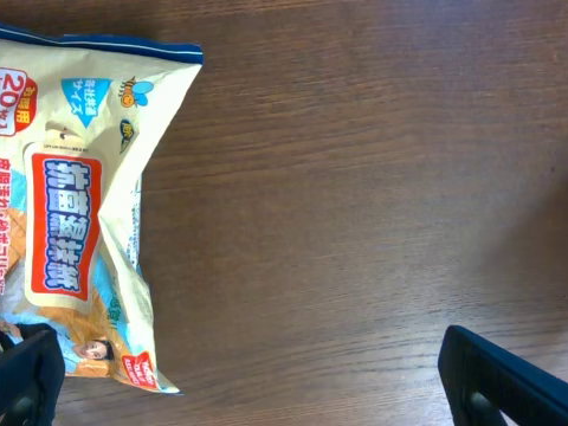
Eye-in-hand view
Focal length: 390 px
Measure the gap from the fingertips to the packet.
17.5 centimetres.
